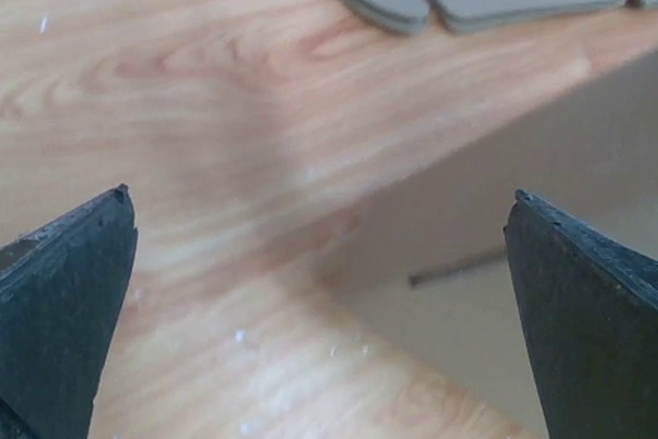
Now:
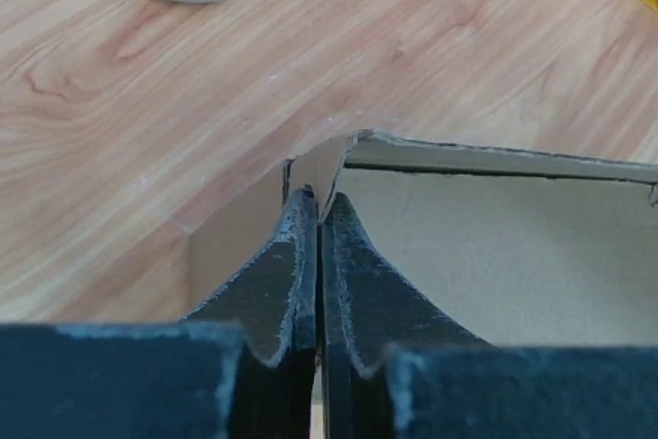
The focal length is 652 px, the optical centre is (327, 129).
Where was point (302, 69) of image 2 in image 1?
[466, 119]
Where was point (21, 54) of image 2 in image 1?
[233, 23]
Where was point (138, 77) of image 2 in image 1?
[326, 77]
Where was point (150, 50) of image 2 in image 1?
[342, 57]
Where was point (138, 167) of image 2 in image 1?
[309, 158]
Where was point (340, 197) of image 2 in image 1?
moved
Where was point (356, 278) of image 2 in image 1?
on the gripper
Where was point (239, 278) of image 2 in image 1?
on the gripper
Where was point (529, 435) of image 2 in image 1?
on the gripper
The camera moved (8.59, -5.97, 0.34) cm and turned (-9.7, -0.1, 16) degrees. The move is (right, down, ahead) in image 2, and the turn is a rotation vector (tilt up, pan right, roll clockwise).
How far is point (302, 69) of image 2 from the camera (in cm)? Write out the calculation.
In image 1: (466, 119)
Lens distortion: small
Without the rotation = (466, 119) rotated by (9.7, 0.1, -16) degrees = (446, -31)
Disparity in x = 446 − 302 = 144 px
Pixels from centre = 446 − 327 = 119 px
Depth = (focal length × move right − pixels from centre × move ahead) / disparity = (652 × 8.59 − 119 × 0.34) / 144 = (5600.68 − 40.46) / 144 = 5560.22 / 144 = 38.6 cm
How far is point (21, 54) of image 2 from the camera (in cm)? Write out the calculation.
In image 1: (233, 23)
Lens distortion: small
Without the rotation = (233, 23) rotated by (9.7, 0.1, -16) degrees = (188, -61)
Disparity in x = 188 − 21 = 167 px
Pixels from centre = 188 − 327 = -139 px
Depth = (focal length × move right − pixels from centre × move ahead) / disparity = (652 × 8.59 − (-139) × 0.34) / 167 = (5600.68 − (-47.26)) / 167 = 5647.94 / 167 = 33.8 cm
